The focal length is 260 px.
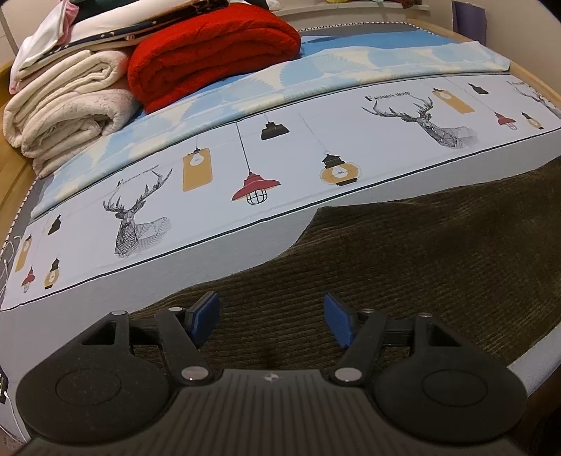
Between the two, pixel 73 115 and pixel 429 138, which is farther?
pixel 73 115

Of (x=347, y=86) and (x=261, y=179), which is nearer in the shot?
(x=261, y=179)

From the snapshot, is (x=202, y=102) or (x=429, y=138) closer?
(x=429, y=138)

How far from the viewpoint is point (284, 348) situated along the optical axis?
9.36 inches

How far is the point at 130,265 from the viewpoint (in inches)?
14.83

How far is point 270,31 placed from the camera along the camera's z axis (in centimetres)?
62.3

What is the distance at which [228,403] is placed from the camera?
50 millimetres

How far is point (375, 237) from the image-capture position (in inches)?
9.81

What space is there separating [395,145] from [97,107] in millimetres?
841

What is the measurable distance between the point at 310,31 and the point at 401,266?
4.207ft

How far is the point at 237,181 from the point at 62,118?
0.744 m

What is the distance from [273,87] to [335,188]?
0.426m

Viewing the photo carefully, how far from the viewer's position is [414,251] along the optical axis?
0.231 m

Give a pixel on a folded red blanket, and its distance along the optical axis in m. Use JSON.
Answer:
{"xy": [210, 53], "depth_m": 0.640}

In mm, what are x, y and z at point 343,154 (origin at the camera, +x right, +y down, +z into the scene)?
(118, -134, 416)

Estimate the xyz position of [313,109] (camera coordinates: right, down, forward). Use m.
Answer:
(0.089, -0.273, 0.523)

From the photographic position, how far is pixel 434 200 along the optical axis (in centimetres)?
25.0

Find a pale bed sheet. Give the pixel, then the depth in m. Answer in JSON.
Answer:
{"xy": [245, 232], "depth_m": 0.365}

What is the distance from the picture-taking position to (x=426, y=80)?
1.737 ft
